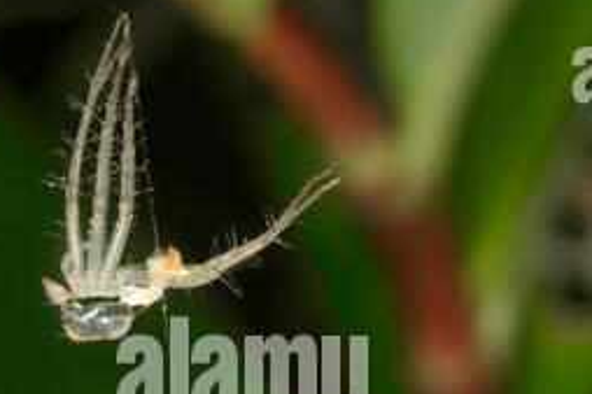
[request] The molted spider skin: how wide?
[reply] ~1.4 cm
